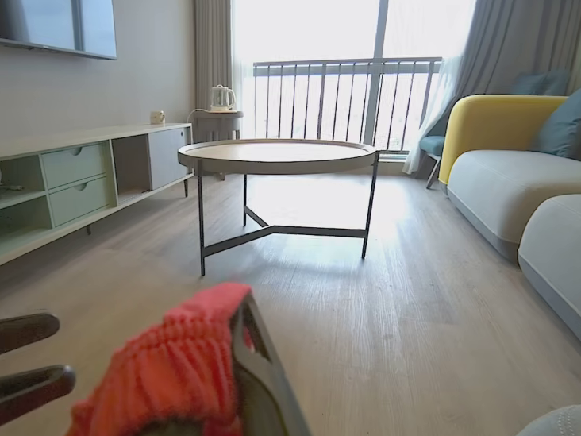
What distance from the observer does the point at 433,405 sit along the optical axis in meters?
0.911

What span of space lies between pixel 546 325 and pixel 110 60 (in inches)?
95.34

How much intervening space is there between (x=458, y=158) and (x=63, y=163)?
2.205 metres

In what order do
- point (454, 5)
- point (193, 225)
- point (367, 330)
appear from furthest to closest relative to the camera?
point (454, 5) → point (193, 225) → point (367, 330)

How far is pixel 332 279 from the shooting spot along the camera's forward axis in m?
1.516

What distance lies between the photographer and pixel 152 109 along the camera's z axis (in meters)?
2.797

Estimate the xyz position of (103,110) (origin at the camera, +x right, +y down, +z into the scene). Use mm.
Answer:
(-1126, -658, 2259)

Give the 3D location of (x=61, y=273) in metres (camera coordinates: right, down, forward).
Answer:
(-0.932, 0.226, 1.470)

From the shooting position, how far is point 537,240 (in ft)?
4.642

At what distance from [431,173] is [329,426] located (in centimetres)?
270.3

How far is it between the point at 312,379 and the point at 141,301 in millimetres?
660

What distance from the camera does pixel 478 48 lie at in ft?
10.389

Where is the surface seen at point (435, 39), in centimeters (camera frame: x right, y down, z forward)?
(112.8, -141.2, 339.2)

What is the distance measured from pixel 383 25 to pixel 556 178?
89.82 inches

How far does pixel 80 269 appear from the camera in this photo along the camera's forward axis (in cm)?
152.1

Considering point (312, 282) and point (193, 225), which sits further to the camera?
point (193, 225)

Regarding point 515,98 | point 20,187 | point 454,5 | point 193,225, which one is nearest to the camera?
point 20,187

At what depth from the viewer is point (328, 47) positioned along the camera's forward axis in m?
3.486

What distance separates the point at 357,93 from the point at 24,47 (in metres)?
2.646

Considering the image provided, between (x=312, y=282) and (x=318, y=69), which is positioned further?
(x=318, y=69)

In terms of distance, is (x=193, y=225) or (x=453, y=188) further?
(x=453, y=188)

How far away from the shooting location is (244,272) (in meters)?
1.537

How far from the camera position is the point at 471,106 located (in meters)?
2.550
